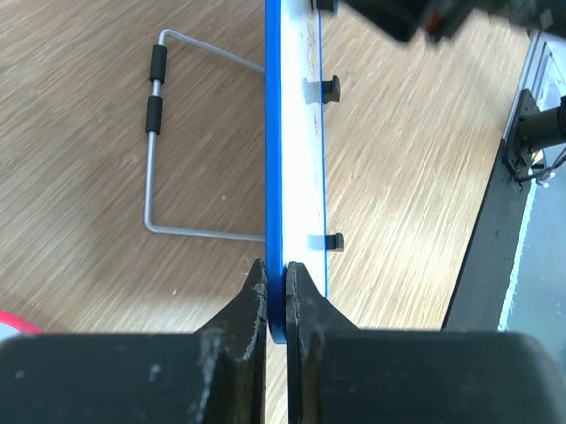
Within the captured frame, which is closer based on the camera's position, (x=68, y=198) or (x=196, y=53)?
(x=68, y=198)

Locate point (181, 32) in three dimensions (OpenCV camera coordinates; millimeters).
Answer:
(-80, -141, 309)

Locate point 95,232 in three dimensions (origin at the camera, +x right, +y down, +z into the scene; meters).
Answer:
(-0.120, 0.013, 0.249)

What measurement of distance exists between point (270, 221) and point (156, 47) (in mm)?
215

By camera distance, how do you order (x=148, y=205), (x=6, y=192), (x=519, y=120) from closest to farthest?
(x=6, y=192)
(x=148, y=205)
(x=519, y=120)

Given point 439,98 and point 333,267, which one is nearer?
point 333,267

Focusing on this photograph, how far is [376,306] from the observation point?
396 millimetres

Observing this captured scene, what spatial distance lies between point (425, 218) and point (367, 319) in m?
0.159

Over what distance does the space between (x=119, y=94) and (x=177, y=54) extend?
0.197 feet

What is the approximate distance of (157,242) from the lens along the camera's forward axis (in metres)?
0.272

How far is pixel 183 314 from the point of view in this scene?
0.275 meters

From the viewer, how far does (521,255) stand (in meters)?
0.611

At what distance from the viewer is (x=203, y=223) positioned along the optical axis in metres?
0.295

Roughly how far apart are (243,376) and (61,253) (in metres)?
0.229

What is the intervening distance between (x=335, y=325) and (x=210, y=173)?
0.777 ft

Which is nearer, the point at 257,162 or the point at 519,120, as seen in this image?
the point at 257,162

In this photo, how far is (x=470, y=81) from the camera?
595mm

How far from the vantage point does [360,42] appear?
0.444 meters

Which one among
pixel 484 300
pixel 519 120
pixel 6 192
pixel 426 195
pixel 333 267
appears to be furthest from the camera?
pixel 519 120

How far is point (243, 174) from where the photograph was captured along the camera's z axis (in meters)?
0.323

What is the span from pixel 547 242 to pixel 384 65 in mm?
476

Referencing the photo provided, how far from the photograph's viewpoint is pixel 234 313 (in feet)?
0.305

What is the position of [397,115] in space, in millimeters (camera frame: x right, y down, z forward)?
(137, -116, 465)
